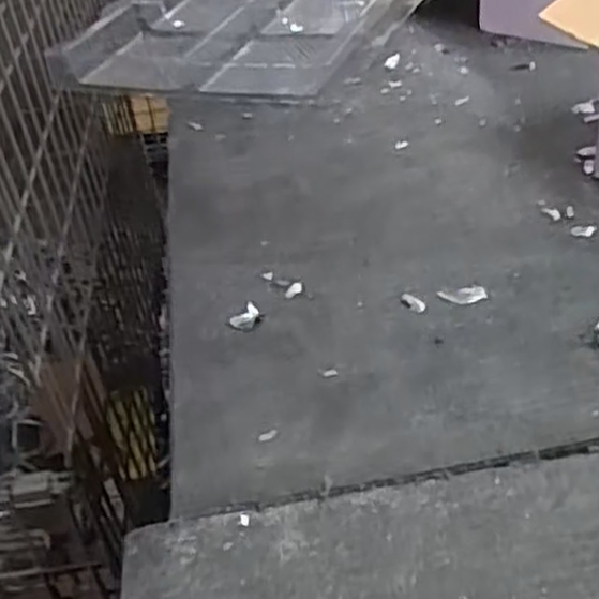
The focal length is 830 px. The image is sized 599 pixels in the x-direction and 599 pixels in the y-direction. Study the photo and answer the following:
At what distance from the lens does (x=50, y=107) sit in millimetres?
1017

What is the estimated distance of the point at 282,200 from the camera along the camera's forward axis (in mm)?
655

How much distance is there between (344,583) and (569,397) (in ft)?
0.536

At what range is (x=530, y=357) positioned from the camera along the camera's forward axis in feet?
1.578

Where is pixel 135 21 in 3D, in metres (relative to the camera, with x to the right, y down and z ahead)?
(-0.200, -0.338, 1.004)

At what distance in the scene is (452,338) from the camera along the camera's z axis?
50.5 centimetres

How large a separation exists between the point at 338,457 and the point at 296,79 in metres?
0.458

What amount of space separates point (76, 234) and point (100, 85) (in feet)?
2.009

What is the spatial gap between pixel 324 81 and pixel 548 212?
28.6 cm

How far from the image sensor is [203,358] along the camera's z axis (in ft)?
1.690

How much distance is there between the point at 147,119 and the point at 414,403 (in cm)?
167.0

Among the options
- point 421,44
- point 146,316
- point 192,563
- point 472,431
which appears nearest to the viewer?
point 192,563

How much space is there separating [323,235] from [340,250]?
2.5 centimetres

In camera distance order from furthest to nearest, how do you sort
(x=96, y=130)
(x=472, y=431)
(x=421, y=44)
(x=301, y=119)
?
1. (x=96, y=130)
2. (x=421, y=44)
3. (x=301, y=119)
4. (x=472, y=431)

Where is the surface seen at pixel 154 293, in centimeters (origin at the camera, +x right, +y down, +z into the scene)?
(-25.8, -1.2, 148.2)

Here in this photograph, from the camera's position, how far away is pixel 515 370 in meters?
0.473

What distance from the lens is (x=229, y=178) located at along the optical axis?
705 mm

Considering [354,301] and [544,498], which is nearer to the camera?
[544,498]

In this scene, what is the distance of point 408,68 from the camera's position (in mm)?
825

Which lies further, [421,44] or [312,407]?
[421,44]

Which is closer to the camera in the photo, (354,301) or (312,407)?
(312,407)

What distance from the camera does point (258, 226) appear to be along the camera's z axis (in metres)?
0.627

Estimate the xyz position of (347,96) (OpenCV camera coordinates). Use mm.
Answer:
(46, -194, 788)
